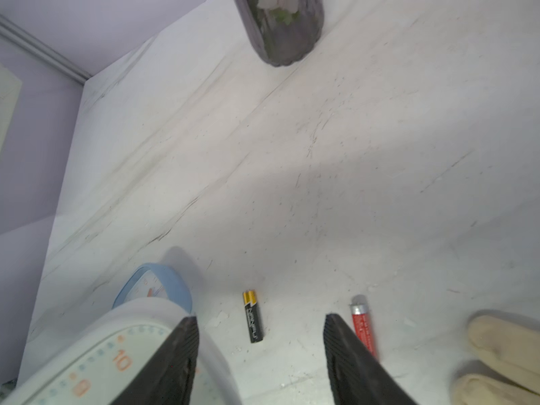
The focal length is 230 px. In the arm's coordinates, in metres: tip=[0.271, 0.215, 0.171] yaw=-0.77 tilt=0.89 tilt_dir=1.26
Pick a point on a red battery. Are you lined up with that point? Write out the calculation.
Red battery: pixel (358, 308)
Where the gripper would land if lowered vertically: (334, 298)
Error right in the image ≈ 0.023 m
Error up in the image ≈ -0.006 m
Image right, in the arm's axes = (cos(yaw), sin(yaw)) = (cos(-0.77), sin(-0.77)) = (0.718, -0.696)
Image up, in the arm's axes = (-sin(yaw), cos(yaw)) = (0.696, 0.718)
Move = error right × image right + error up × image up = 0.023 × (0.718, -0.696) + (-0.006) × (0.696, 0.718) = (0.012, -0.020) m
New position = tip + move = (0.271, 0.215) + (0.012, -0.020) = (0.283, 0.195) m
Length of the move = √(0.012² + (-0.020)²) = 0.023 m
Lined up (within 0.02 m)? 0.023 ≥ 0.02, so no
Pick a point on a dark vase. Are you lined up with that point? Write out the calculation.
Dark vase: pixel (284, 24)
Where the gripper would land if lowered vertically: (334, 298)
Error right in the image ≈ -0.020 m
Error up in the image ≈ 0.283 m
Image right, in the arm's axes = (cos(yaw), sin(yaw)) = (cos(-0.77), sin(-0.77)) = (0.718, -0.696)
Image up, in the arm's axes = (-sin(yaw), cos(yaw)) = (0.696, 0.718)
Move = error right × image right + error up × image up = -0.020 × (0.718, -0.696) + 0.283 × (0.696, 0.718) = (0.183, 0.217) m
New position = tip + move = (0.271, 0.215) + (0.183, 0.217) = (0.454, 0.432) m
Length of the move = √(0.183² + 0.217²) = 0.284 m
Lined up (within 0.02 m)? 0.284 ≥ 0.02, so no
